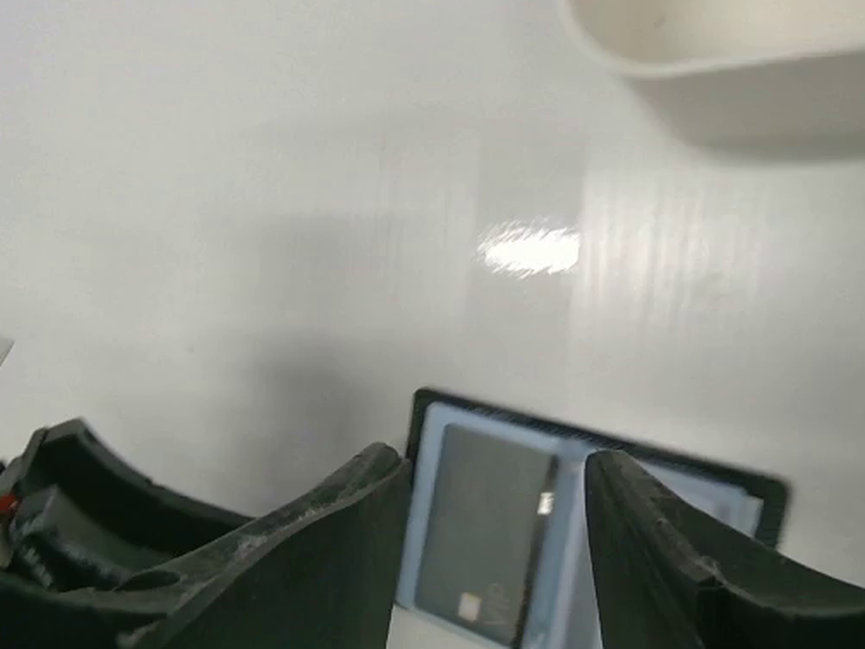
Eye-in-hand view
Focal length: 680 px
Query: Would the NumPy slice img[:, :img.shape[1] // 2] include the part of the white tray @ x=781, y=71?
Result: no
Query: With col = 1 - int(2 * x / width), which index would the white tray @ x=781, y=71 get, column 1 or column 0?
Result: column 0
